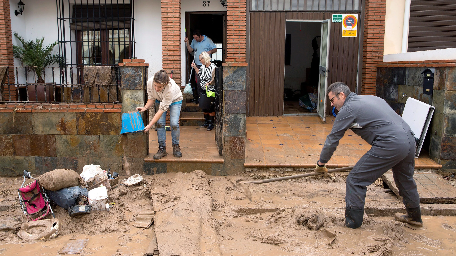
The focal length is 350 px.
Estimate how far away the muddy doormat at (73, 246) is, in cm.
372.9
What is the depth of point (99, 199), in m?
4.473
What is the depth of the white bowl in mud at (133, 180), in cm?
531.6
